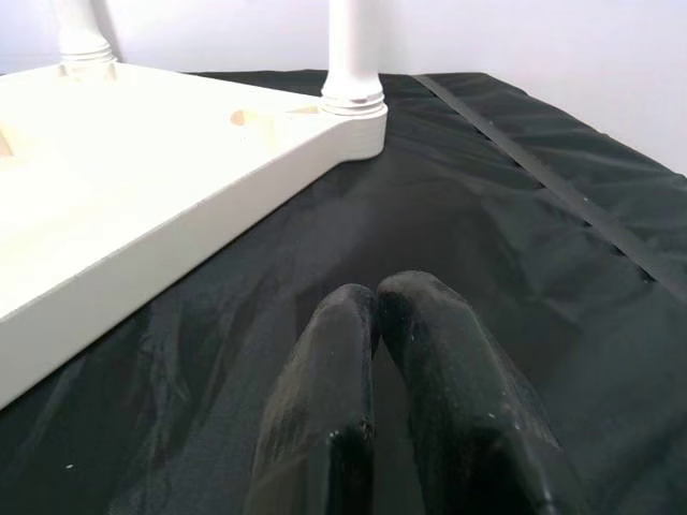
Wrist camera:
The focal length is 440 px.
### Seen from the camera, which is farther off, pixel (397,223) or pixel (672,484)?
pixel (397,223)

### How much is the distance from pixel (269,276) to pixel (560,321), in cm?
12.2

### Along the viewing direction, how far away is pixel (582,231), in cm?
22.6

